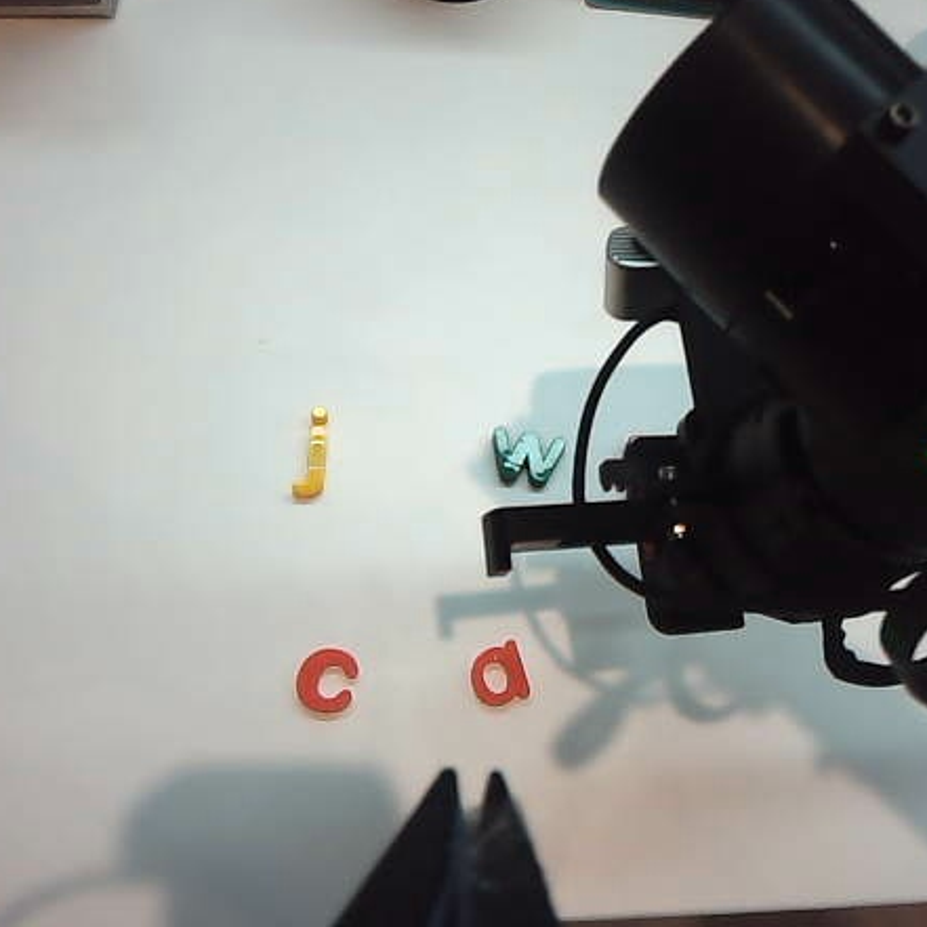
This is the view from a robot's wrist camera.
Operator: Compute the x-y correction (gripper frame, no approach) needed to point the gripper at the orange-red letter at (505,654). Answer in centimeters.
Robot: left: 1.6 centimetres, down: 18.7 centimetres
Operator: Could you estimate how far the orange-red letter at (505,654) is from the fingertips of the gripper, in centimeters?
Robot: 29.3 centimetres
